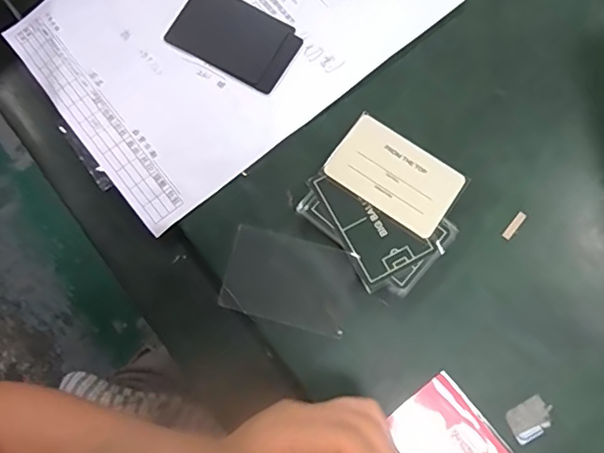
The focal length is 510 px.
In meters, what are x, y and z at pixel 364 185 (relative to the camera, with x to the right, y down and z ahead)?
(0.043, -0.028, 0.346)

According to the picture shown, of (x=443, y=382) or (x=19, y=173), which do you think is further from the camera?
(x=19, y=173)

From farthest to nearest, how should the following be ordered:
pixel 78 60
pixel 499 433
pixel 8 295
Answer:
1. pixel 8 295
2. pixel 78 60
3. pixel 499 433

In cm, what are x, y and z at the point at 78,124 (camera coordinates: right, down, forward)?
(-16.3, -7.4, 37.2)

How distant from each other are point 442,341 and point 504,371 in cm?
4.5

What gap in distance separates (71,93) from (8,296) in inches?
36.98

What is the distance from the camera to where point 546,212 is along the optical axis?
358mm

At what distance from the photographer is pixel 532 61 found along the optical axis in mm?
385

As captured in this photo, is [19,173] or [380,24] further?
[19,173]

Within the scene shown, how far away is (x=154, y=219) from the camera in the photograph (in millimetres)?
362

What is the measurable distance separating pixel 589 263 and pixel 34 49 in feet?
1.413

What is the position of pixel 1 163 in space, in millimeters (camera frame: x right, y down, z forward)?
(-730, -152, 1237)

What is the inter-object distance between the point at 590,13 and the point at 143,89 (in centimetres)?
34.6

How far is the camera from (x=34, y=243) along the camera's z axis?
1.158 metres

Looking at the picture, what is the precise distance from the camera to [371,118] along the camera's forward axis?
0.355 meters

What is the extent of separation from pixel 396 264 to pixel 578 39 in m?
0.230

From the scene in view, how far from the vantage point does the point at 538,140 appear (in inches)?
14.67

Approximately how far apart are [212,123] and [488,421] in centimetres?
27.8

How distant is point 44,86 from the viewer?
37.8cm

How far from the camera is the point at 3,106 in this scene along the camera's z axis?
0.404 m

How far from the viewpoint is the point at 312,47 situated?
39.0 cm

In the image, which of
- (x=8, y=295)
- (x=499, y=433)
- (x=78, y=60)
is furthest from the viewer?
(x=8, y=295)

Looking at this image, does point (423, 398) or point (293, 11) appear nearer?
point (423, 398)
